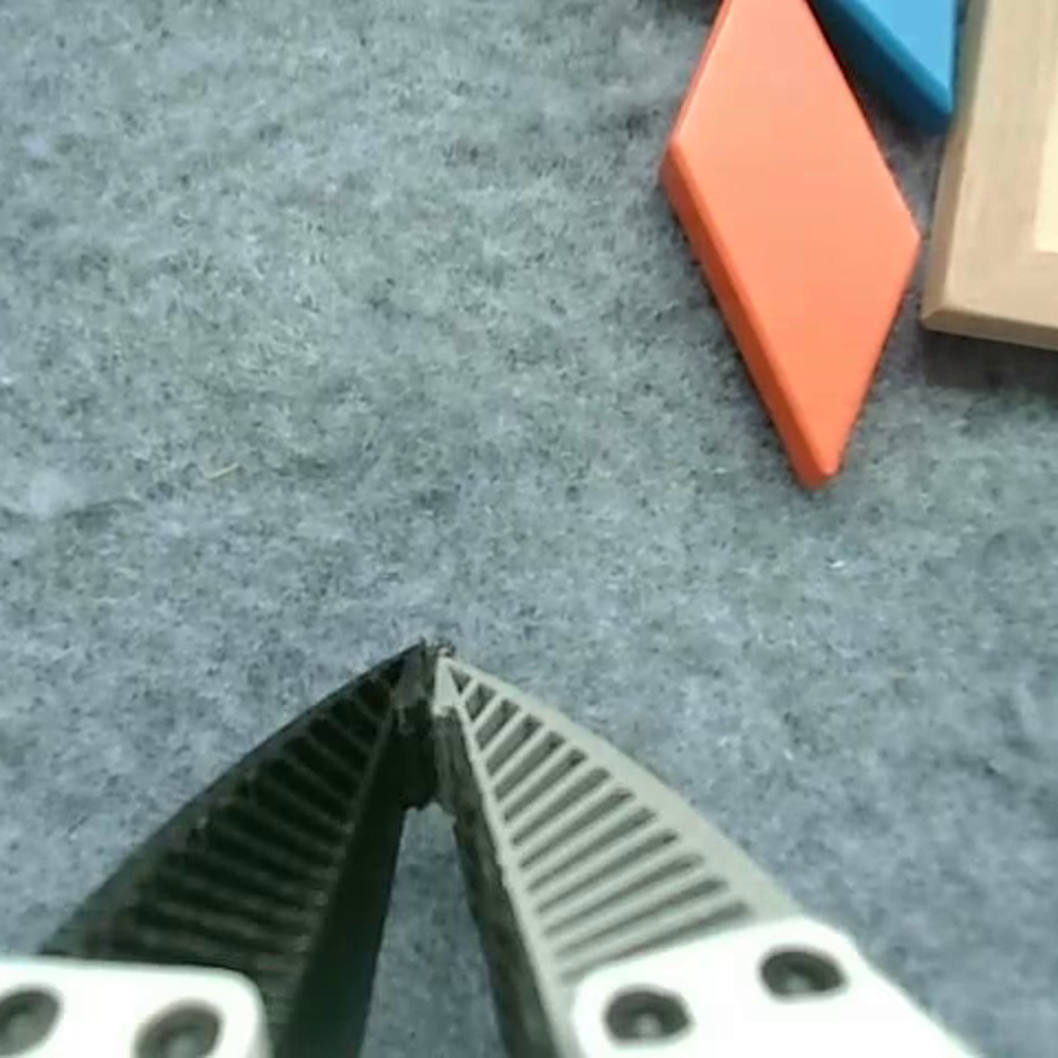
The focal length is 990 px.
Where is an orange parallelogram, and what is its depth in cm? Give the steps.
Position in the image: (790, 221)
Edges: (704, 274), (896, 186)
Span in the image = √((896 − 704)² + (274 − 186)²) = 211 px
True span ≈ 2.6 cm
Depth = focal length × true span / span in the image = 990 × 2.6 / 211 = 12.2 cm
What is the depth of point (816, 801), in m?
0.128
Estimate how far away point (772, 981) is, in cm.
7.5
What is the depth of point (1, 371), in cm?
14.2
